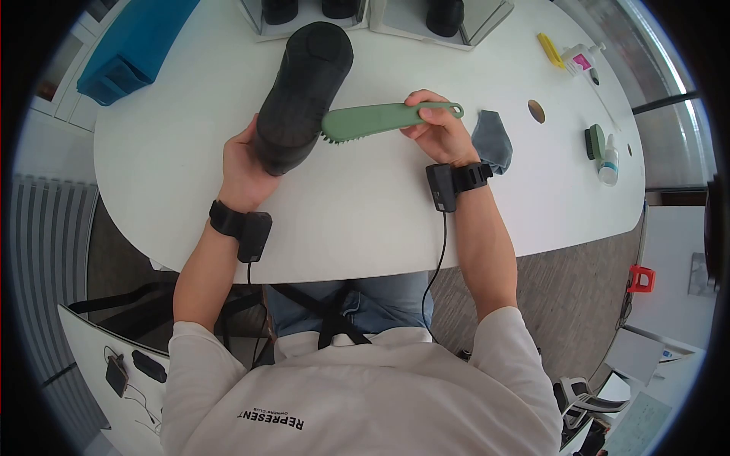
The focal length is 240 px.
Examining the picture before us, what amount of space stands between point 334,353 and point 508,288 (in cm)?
30.5

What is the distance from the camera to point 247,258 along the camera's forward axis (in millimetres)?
278

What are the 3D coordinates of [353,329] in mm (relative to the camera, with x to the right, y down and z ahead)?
(-24, 173, 400)

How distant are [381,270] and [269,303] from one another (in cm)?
30.6

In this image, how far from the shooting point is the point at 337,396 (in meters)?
0.234

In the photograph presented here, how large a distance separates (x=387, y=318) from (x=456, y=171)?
13.13 inches

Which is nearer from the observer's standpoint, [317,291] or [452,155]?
[452,155]

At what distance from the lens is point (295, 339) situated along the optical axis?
1.328ft

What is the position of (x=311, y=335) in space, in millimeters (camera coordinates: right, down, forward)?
(-102, 190, 399)

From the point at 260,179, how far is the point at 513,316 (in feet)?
1.275

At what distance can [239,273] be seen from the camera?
1.064 ft

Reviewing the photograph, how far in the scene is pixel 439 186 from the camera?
0.308 metres

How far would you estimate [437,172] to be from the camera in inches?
11.93

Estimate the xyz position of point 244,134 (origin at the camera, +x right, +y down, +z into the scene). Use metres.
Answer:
(-0.157, -0.129, 0.254)

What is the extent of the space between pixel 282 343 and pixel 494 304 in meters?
0.393

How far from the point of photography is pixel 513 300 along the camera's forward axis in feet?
0.997

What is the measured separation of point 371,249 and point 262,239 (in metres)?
0.166

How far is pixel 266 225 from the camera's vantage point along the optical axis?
26.8 cm

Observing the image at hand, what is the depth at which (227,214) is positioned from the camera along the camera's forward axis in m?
0.260
